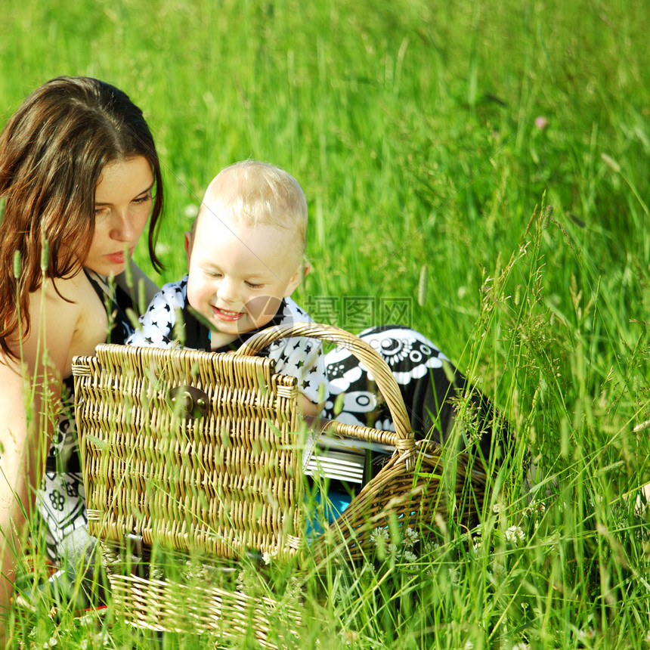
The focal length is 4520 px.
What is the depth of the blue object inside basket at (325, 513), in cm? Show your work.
Opposite edges: (313, 488), (313, 538)
Real span ≈ 5.5 cm
Span in the image = 538 - 488 = 50 px
Distance = focal length × real span / span in the image = 4520 × 5.5 / 50 = 497.2 cm
